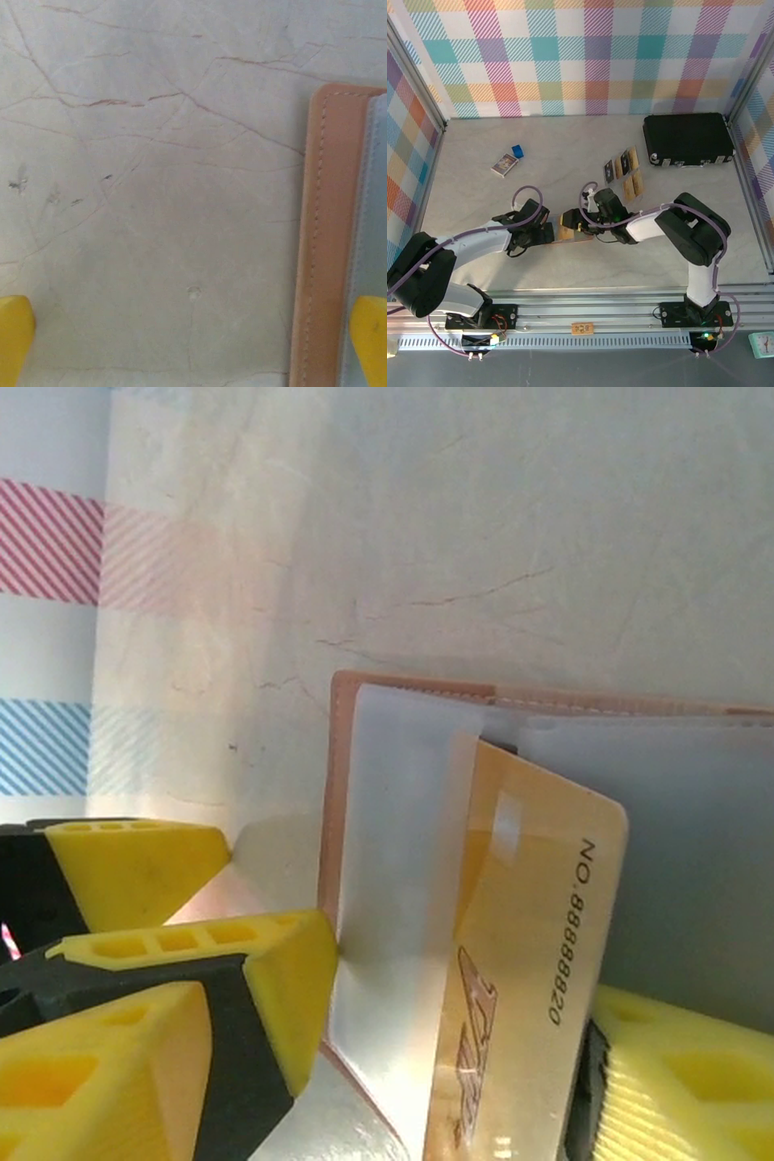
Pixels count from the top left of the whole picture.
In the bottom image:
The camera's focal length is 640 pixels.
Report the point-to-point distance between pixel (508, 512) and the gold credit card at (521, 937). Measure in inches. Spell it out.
Three inches
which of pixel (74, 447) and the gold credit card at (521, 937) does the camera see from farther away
Pixel (74, 447)
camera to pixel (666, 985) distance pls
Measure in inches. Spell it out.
Four inches
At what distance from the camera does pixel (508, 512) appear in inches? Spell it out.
Five inches
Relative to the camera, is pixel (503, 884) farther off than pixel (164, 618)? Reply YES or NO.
NO
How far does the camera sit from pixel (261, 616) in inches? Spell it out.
Nine inches
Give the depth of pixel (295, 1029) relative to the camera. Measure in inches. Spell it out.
Five inches
